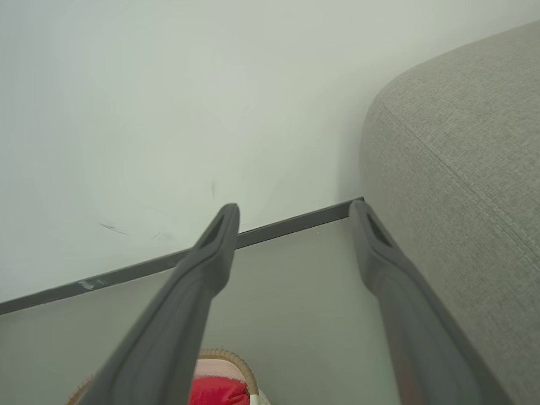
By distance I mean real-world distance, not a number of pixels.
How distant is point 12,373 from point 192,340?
890mm

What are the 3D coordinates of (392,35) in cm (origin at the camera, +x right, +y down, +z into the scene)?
(17.7, -24.0, 38.6)

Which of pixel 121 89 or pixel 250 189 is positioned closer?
pixel 121 89

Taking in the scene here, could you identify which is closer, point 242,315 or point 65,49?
point 65,49

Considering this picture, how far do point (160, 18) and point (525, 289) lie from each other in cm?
46.8

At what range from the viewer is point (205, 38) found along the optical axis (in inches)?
15.07

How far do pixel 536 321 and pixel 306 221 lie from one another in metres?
0.488

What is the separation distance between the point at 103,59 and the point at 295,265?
485mm

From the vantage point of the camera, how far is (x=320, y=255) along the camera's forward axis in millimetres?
580

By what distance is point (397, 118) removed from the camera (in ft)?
0.938

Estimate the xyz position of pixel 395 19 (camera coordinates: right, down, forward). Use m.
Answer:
(0.175, -0.255, 0.373)

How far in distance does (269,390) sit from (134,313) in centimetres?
37.7

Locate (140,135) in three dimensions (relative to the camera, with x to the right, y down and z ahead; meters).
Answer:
(-0.219, -0.115, 0.475)

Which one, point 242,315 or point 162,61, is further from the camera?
point 242,315

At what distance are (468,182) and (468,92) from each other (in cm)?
9.7

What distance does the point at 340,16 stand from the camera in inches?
14.50

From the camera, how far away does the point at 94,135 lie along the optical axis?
1.548 feet

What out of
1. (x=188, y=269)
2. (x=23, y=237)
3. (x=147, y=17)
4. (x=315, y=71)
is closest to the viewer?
(x=188, y=269)

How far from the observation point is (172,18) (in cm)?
36.6

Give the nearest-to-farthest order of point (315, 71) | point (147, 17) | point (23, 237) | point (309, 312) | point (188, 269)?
1. point (188, 269)
2. point (147, 17)
3. point (315, 71)
4. point (309, 312)
5. point (23, 237)

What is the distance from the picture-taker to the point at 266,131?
1.574 feet

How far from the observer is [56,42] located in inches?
14.88

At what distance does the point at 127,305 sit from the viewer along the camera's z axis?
669 mm
